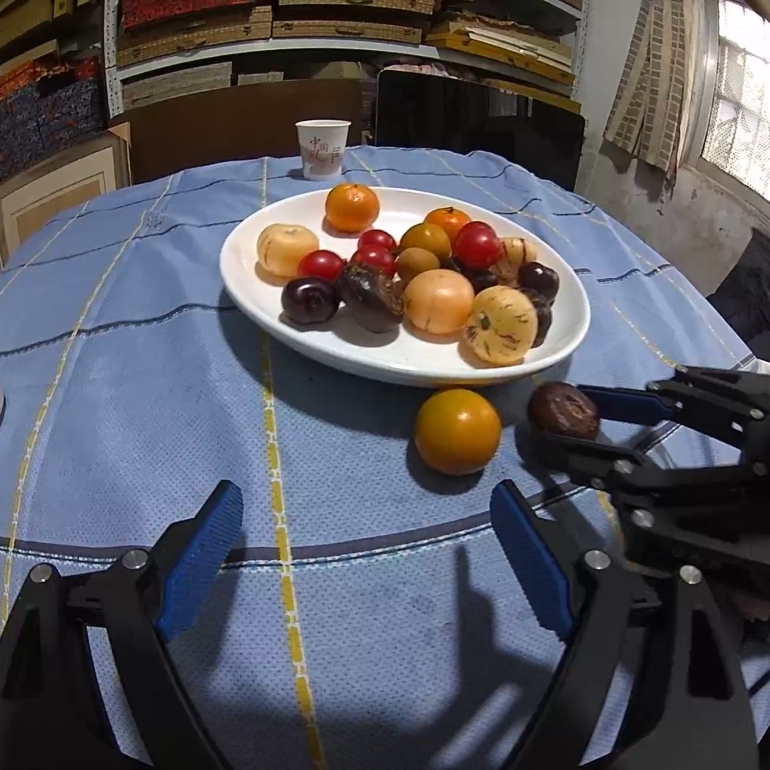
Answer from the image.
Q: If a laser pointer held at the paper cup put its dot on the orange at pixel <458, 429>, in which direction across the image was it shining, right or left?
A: right
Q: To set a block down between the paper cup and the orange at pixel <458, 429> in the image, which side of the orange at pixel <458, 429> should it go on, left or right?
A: left
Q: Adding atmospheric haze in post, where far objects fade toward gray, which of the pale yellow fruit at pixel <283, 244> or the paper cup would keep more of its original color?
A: the pale yellow fruit
